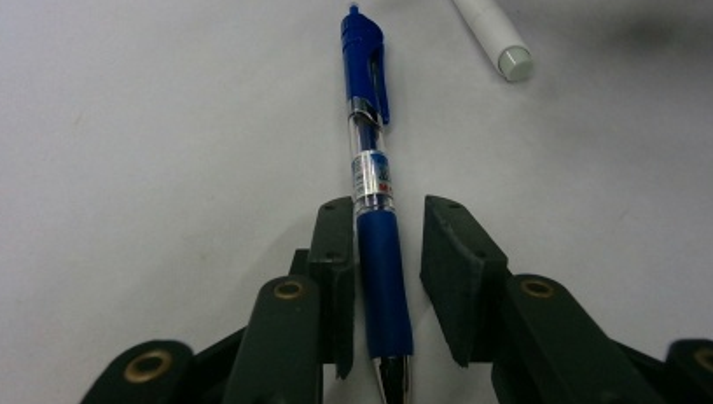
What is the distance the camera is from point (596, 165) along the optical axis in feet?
0.414

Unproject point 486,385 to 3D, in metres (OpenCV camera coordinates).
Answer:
(0.033, 0.047, 0.096)

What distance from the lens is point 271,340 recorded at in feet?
0.184

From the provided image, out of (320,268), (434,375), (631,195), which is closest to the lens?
(320,268)

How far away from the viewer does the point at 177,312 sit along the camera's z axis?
10.6 centimetres

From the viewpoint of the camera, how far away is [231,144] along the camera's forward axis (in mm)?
133

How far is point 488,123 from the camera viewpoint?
0.135 m

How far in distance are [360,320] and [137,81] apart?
0.129m

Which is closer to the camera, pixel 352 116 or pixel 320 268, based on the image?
pixel 320 268

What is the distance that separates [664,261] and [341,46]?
0.440 ft

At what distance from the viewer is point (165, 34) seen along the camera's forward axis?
0.528ft

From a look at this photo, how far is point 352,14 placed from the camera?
0.492 ft

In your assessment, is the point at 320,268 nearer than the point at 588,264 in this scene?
Yes

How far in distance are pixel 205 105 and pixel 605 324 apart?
0.148 m

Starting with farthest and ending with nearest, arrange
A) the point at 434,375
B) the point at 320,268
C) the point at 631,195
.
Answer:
1. the point at 631,195
2. the point at 434,375
3. the point at 320,268

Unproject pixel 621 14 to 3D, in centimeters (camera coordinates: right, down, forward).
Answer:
(11.4, -8.0, 16.2)

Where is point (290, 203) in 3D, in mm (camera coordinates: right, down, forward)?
(-21, 1, 122)

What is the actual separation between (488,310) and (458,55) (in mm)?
114

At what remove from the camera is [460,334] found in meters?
0.074

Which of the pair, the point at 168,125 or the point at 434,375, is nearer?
the point at 434,375

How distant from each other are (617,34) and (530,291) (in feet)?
0.478

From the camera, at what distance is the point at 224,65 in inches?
5.96

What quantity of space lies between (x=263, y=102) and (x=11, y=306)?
99mm
